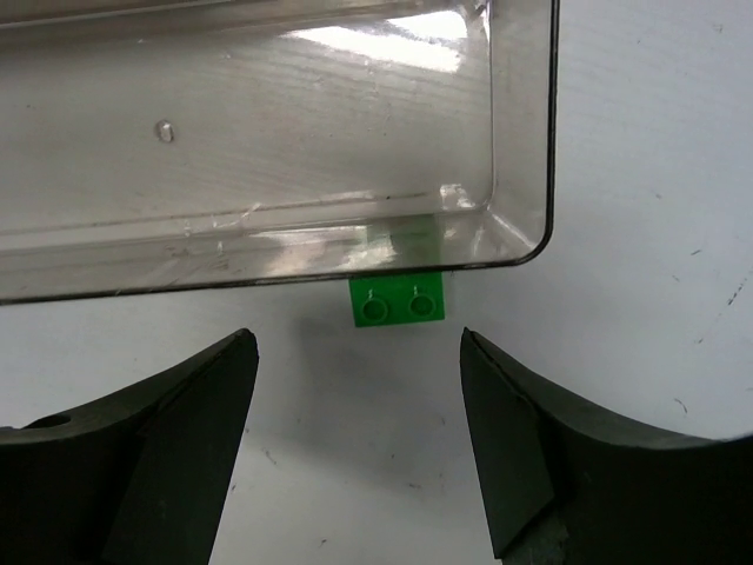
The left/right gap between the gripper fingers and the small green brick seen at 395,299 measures 0.5 inches right.
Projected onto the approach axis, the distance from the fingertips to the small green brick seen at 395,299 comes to 0.6 inches.
